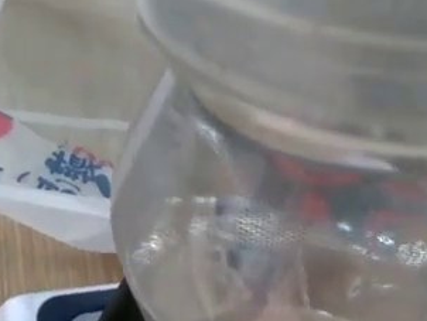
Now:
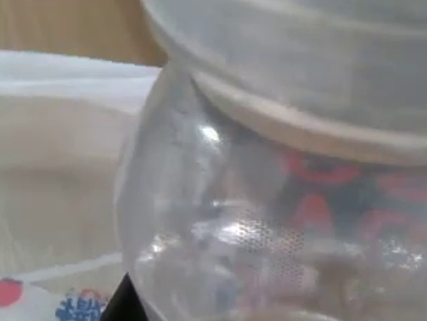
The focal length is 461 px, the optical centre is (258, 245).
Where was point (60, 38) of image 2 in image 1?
out of view
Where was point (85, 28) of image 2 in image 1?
out of view
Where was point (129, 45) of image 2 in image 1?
out of view
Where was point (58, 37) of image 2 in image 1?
out of view
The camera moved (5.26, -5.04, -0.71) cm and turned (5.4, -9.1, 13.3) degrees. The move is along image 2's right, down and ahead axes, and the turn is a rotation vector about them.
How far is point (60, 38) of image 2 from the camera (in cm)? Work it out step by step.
In image 1: out of view, so can't triangulate
Estimated depth: about 47.1 cm
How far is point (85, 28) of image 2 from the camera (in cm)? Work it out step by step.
In image 1: out of view, so can't triangulate
Estimated depth: about 49.4 cm
